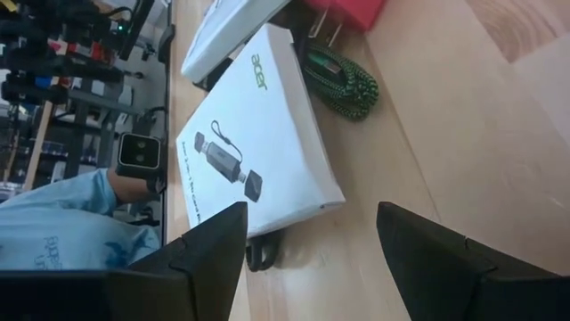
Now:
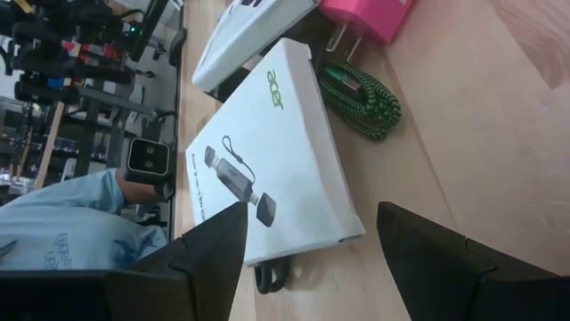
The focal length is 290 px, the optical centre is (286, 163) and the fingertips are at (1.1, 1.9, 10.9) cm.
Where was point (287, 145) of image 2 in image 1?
[271, 124]
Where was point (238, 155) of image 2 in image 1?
[226, 137]
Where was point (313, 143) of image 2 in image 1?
[294, 119]
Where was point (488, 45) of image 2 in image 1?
[456, 26]
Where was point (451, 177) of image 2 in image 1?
[424, 149]
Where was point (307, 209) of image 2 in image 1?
[291, 182]
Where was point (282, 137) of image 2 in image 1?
[267, 116]
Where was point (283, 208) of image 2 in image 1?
[268, 183]
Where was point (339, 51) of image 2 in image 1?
[321, 37]
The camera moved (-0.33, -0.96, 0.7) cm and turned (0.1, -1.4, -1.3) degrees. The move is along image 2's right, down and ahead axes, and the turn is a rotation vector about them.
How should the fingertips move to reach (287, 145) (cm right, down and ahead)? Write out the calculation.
In image 1: (271, 124)
Lens distortion: small
With the camera's turn undone = (271, 124) rotated by (-0.1, 1.4, 1.3) degrees = (279, 124)
Parallax in y = 124 - 145 = -21 px
Pixels from centre = 124 - 163 = -39 px
Depth = (focal length * move down - pixels from centre * move ahead) / parallax = (290 * (-0.96) - (-39) * 0.7) / (-21) = (-278.4 - (-27.3)) / (-21) = -251.1 / (-21) = 12.0 cm
Right of the camera = (x - centre x) * depth / focal length = (287 - 286) * 12.0 / 290 = 0.0 cm
Down from the camera = (y - centre y) * depth / focal length = (145 - 163) * 12.0 / 290 = -0.7 cm
Offset = (right, down, depth) - fingertips = (0.0, -0.7, 12.0) - (1.1, 1.9, 10.9) = (-1.1, -2.6, 1.1) cm
Between the fingers? no
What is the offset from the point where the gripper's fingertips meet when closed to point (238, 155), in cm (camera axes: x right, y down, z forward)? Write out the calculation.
In image 1: (226, 137)
Lens distortion: small
With the camera's turn undone = (226, 137) rotated by (-0.1, 1.4, 1.3) degrees = (234, 136)
Parallax in y = 136 - 155 = -19 px
Pixels from centre = 136 - 163 = -27 px
Depth = (focal length * move down - pixels from centre * move ahead) / parallax = (290 * (-0.96) - (-27) * 0.7) / (-19) = (-278.4 - (-18.9)) / (-19) = -259.5 / (-19) = 13.7 cm
Right of the camera = (x - centre x) * depth / focal length = (238 - 286) * 13.7 / 290 = -2.3 cm
Down from the camera = (y - centre y) * depth / focal length = (155 - 163) * 13.7 / 290 = -0.4 cm
Offset = (right, down, depth) - fingertips = (-2.3, -0.4, 13.7) - (1.1, 1.9, 10.9) = (-3.4, -2.3, 2.8) cm
Between the fingers? no
